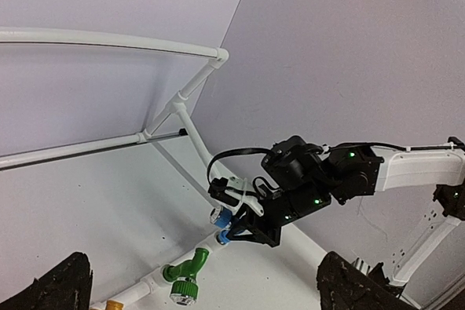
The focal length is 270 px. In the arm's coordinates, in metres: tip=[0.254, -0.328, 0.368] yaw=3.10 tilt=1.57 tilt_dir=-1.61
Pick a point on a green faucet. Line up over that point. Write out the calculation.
Green faucet: at (184, 273)
Going straight down, the gripper lands: below the picture
Gap right in the picture ~ 0.065 m
Gap up in the picture ~ 0.168 m
Picture right, in the arm's axes = (cos(yaw), sin(yaw)) = (cos(3.10), sin(3.10)) = (-0.999, 0.042)
Picture up, in the arm's axes = (-sin(yaw), cos(yaw)) = (-0.042, -0.999)
Move = gap right * picture right + gap up * picture up = 0.065 * (-0.999, 0.042) + 0.168 * (-0.042, -0.999) = (-0.072, -0.165) m
Target = tip + move = (0.254, -0.328) + (-0.072, -0.165) = (0.182, -0.493) m
Length of the move = sqrt((-0.072)**2 + (-0.165)**2) = 0.180 m
Lined up before the move (within 0.02 m)? 0.180 >= 0.02, so no
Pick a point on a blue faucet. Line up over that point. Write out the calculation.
Blue faucet: at (225, 220)
Going straight down, the gripper lands: below the picture
Gap right in the picture ~ 0.129 m
Gap up in the picture ~ 0.291 m
Picture right, in the arm's axes = (cos(yaw), sin(yaw)) = (cos(3.10), sin(3.10)) = (-0.999, 0.042)
Picture up, in the arm's axes = (-sin(yaw), cos(yaw)) = (-0.042, -0.999)
Move = gap right * picture right + gap up * picture up = 0.129 * (-0.999, 0.042) + 0.291 * (-0.042, -0.999) = (-0.141, -0.285) m
Target = tip + move = (0.254, -0.328) + (-0.141, -0.285) = (0.113, -0.613) m
Length of the move = sqrt((-0.141)**2 + (-0.285)**2) = 0.318 m
Lined up before the move (within 0.02 m)? 0.318 >= 0.02, so no
